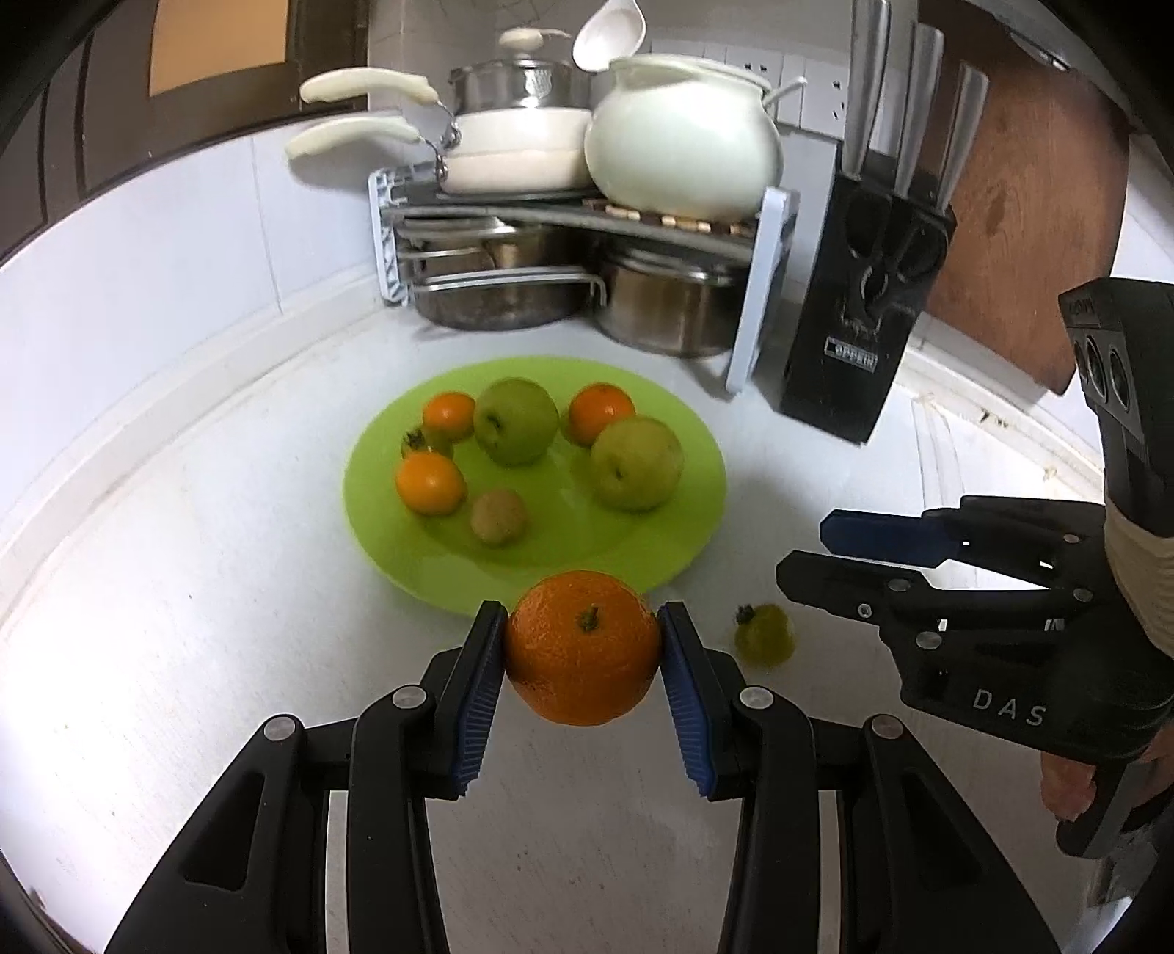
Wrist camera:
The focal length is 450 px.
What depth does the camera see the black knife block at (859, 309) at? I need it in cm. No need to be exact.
The black knife block at (859, 309) lies at roughly 26 centimeters from the camera.
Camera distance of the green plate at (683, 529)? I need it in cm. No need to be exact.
Measured from the camera, the green plate at (683, 529) is 22 centimeters away.
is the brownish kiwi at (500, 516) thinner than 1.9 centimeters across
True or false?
False.
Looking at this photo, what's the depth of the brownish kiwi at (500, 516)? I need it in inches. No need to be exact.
From the viewpoint of this photo, the brownish kiwi at (500, 516) is 8 inches away.
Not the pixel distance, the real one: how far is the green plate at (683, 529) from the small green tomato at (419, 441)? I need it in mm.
Taking depth into account, the green plate at (683, 529) and the small green tomato at (419, 441) are 153 millimeters apart.
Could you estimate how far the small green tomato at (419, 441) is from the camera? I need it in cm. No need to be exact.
Relative to the camera, the small green tomato at (419, 441) sits at a depth of 24 centimeters.
